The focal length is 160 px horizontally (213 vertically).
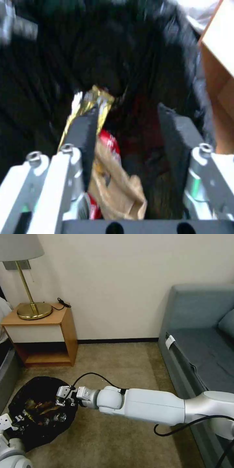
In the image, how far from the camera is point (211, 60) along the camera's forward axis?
27.34 inches

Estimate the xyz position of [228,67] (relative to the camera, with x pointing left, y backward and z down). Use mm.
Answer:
(-381, -537, -128)

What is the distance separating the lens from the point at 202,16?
0.659 m

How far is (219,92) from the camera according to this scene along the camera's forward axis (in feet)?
2.655

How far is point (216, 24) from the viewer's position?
580 mm

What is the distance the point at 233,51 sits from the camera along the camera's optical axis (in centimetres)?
52.3

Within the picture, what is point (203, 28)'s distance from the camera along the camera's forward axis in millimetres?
669

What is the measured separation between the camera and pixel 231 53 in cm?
52.9

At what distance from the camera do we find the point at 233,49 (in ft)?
1.715

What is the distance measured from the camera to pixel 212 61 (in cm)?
70.0
